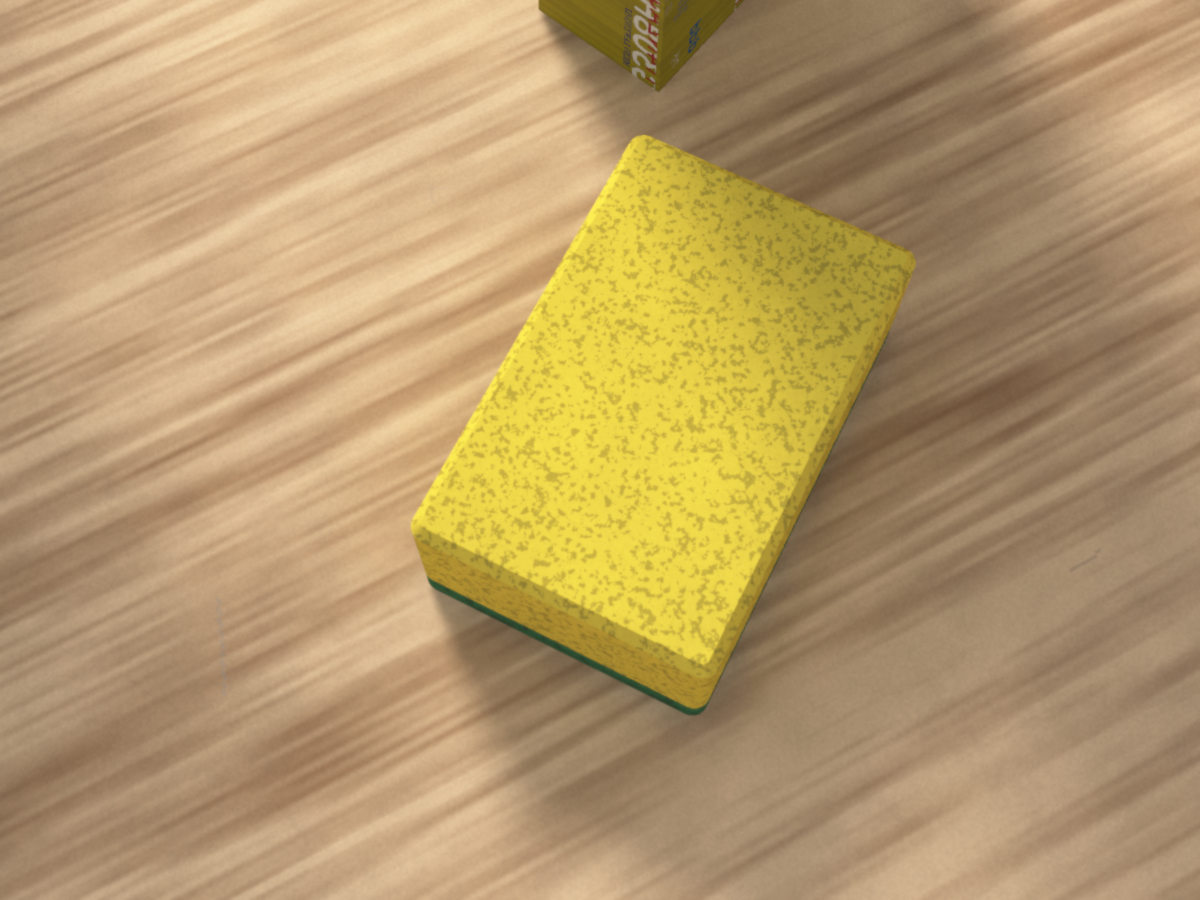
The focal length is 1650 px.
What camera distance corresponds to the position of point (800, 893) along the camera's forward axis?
31.7cm

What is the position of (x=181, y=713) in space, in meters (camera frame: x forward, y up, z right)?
(0.329, -0.053, -0.084)

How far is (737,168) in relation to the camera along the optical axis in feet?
1.22

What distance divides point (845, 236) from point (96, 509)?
0.539ft

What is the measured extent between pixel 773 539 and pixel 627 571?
0.03m

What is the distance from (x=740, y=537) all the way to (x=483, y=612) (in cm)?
6.0

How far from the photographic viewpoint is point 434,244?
1.201 ft

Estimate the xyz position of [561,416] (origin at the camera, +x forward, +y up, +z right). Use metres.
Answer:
(0.312, 0.006, -0.007)

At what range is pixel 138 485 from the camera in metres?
0.35

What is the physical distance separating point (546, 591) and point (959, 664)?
9.0cm

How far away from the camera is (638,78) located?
1.252 ft

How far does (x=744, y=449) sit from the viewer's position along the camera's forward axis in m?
0.31

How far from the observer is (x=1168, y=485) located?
346 mm

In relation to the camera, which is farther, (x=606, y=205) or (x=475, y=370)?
(x=475, y=370)

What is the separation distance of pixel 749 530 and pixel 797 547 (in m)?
0.04

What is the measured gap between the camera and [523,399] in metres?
0.31

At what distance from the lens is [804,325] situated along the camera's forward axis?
31.9 centimetres

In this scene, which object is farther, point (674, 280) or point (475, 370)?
point (475, 370)

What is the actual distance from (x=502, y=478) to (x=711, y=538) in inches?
1.60

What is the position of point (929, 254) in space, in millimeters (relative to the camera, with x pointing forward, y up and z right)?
(366, 43, 73)
